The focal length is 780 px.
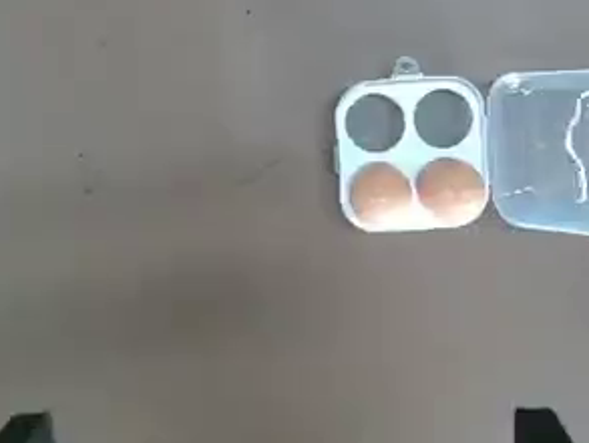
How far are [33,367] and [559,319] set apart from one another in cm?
39.6

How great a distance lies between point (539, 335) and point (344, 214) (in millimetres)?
171

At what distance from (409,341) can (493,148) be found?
0.159 meters

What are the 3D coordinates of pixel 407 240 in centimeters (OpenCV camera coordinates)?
(8.3, 1.3, 57.3)

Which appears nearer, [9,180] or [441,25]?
[441,25]

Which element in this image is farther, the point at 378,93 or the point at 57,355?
the point at 57,355

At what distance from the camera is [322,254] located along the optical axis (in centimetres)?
57.9

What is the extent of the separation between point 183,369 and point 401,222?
0.665ft

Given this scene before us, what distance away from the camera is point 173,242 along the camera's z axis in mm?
585

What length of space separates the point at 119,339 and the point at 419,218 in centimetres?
24.3

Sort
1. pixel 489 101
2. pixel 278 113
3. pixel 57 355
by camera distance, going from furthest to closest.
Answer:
pixel 57 355
pixel 278 113
pixel 489 101

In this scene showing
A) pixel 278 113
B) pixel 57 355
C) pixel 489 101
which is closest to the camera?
pixel 489 101

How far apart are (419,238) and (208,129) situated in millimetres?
173

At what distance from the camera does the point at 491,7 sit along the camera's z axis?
0.537 metres

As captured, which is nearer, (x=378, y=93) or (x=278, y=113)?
(x=378, y=93)

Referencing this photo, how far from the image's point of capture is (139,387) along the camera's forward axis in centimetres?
60.6

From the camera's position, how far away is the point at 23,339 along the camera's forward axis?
1.986 feet

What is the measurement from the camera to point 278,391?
600 millimetres

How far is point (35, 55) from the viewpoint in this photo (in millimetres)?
565

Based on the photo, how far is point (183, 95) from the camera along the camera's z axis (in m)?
0.564

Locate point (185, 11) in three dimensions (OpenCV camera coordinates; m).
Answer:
(-0.078, -0.152, 0.553)

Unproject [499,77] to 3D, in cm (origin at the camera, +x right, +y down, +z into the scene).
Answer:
(13.7, -9.6, 50.7)

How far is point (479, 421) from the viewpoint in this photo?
1.949ft
